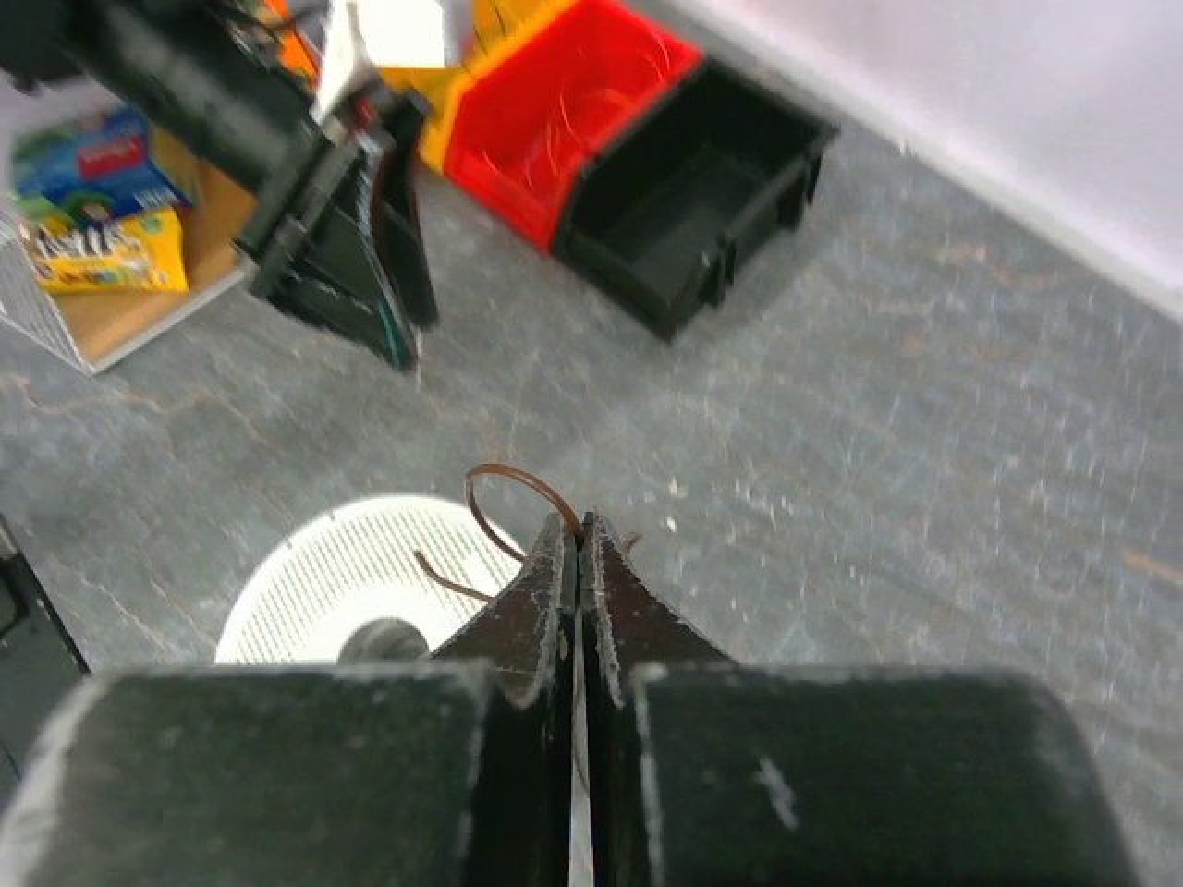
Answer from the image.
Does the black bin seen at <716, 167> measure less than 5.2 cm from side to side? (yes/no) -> no
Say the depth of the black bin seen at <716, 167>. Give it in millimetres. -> ~580 mm
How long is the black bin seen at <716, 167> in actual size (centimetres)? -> ~18.1 cm
